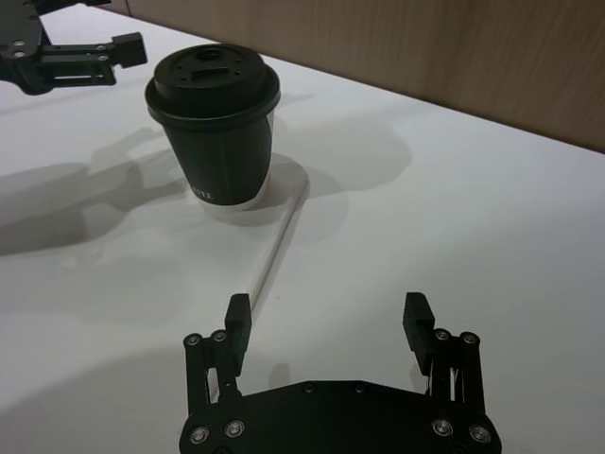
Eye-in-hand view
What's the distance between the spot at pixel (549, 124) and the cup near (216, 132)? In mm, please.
about 322 mm
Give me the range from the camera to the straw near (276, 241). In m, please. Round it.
about 0.29 m
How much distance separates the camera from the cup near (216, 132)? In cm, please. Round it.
about 23 cm
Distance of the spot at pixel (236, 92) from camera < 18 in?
yes
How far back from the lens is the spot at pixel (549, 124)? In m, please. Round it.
about 0.36 m
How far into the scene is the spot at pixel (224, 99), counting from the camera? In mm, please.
about 225 mm
